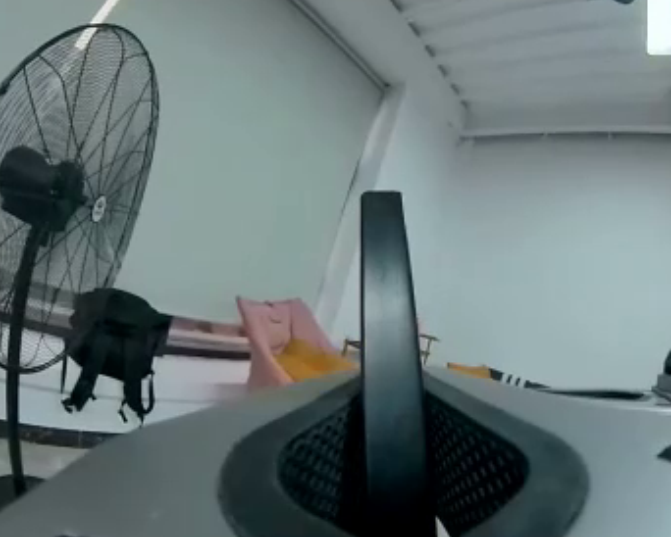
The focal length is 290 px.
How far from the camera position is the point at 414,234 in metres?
2.231

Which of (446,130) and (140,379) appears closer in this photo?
(140,379)

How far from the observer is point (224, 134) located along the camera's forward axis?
138.5 centimetres

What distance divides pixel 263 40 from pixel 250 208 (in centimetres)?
94.7

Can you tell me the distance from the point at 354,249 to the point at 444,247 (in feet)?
3.289

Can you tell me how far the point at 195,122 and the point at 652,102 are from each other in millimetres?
3063

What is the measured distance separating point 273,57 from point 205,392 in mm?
1779

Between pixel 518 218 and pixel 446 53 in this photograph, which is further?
pixel 518 218

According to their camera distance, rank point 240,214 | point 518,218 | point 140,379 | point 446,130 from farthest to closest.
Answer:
point 446,130, point 518,218, point 240,214, point 140,379

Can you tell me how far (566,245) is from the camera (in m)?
1.779

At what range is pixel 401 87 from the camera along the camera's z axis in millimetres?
1905

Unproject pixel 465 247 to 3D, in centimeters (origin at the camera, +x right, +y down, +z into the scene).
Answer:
(108.8, -15.4, 232.3)

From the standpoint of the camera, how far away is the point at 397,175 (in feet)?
6.532

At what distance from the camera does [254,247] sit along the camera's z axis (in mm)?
1639

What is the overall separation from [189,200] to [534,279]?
2278 mm

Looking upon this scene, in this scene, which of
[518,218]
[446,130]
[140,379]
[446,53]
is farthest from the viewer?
[446,130]

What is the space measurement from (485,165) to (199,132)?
7.471 ft

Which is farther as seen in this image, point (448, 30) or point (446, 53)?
point (446, 53)

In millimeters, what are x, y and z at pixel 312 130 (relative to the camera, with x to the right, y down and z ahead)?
(-159, -843, 1707)

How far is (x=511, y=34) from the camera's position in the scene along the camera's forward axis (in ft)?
4.472

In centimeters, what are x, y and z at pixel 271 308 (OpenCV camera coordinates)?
(-31.7, 20.1, 150.0)

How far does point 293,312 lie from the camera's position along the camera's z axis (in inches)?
65.97

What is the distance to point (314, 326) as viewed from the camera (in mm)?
1700
